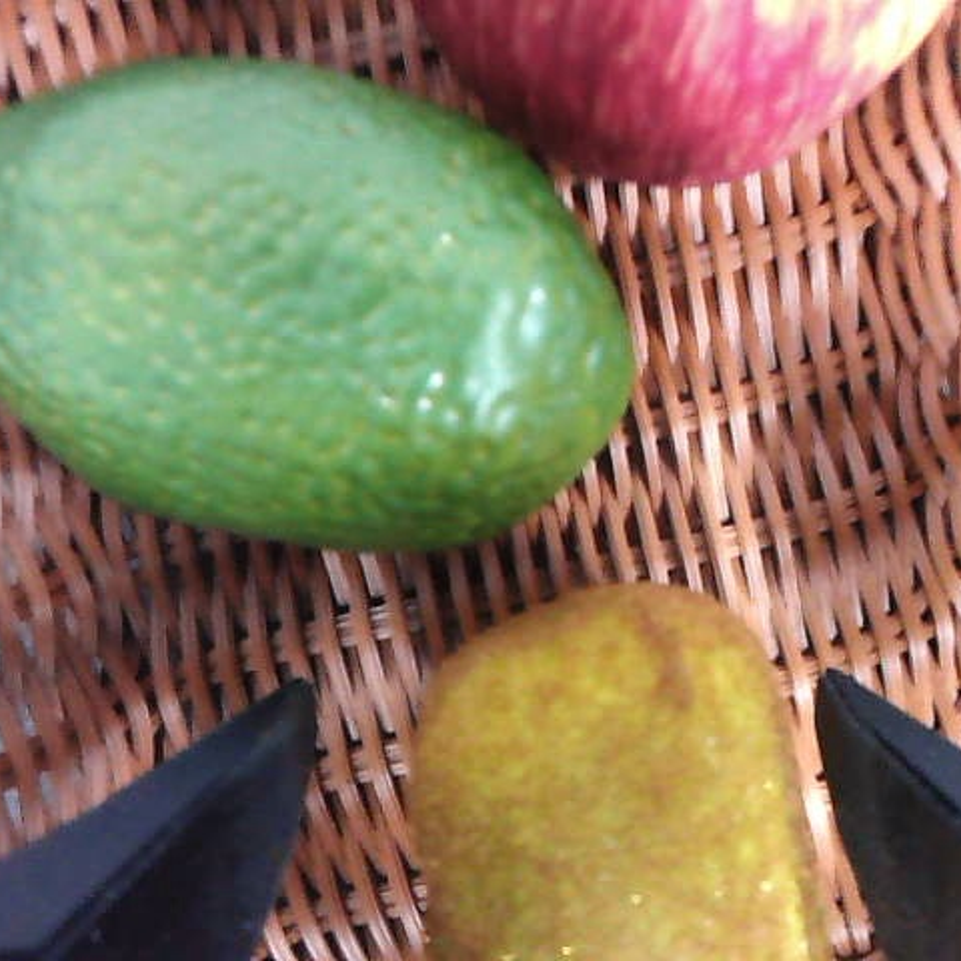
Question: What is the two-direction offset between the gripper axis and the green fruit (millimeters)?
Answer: 30mm to the left, 55mm up.

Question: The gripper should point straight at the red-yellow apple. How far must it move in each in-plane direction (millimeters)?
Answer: 10mm to the right, 78mm up.

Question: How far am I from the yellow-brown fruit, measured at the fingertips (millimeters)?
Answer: ~21mm.

